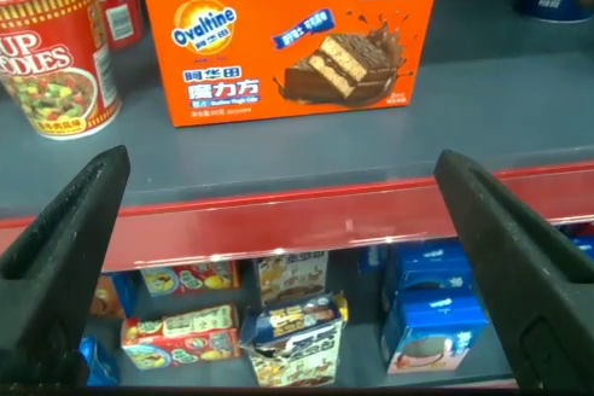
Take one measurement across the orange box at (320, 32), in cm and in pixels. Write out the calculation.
True span ≈ 17.2 cm
Edges: (156, 46), (428, 24)
Span in pixels = sqrt((428 - 156)^2 + (46 - 24)^2) = 273 px
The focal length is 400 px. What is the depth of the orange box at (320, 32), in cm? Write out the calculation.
Depth = focal length * true span / span in pixels = 400 * 17.2 / 273 = 25.2 cm
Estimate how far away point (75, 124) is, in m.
0.283
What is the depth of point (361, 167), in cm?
24.8
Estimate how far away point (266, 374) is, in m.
0.496
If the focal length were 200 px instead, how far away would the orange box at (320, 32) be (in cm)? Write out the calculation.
Depth = focal length * true span / span in pixels = 200 * 17.2 / 273 = 12.6 cm
